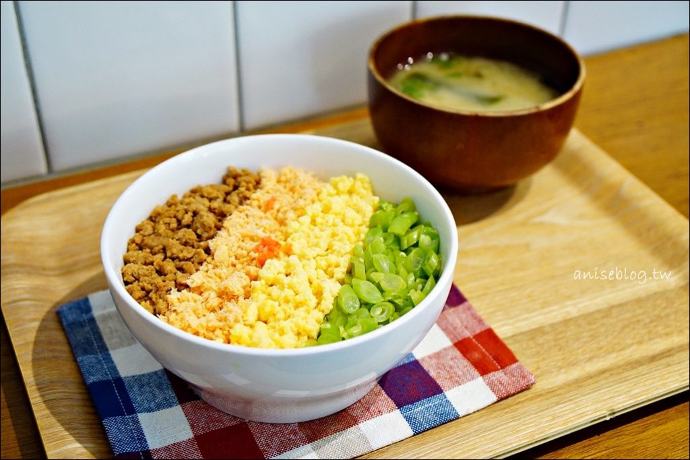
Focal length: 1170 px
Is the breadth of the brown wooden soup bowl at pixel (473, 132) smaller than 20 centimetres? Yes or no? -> Yes
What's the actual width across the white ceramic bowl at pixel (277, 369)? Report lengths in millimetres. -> About 152 millimetres across.
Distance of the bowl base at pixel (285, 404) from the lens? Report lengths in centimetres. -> The bowl base at pixel (285, 404) sits about 51.7 centimetres away.
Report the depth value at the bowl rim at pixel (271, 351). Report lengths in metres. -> The camera is 0.487 metres from the bowl rim at pixel (271, 351).
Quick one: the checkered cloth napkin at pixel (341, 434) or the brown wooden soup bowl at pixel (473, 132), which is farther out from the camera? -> Looks like the brown wooden soup bowl.
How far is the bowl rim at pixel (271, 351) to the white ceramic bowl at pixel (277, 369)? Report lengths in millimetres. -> Approximately 9 millimetres.
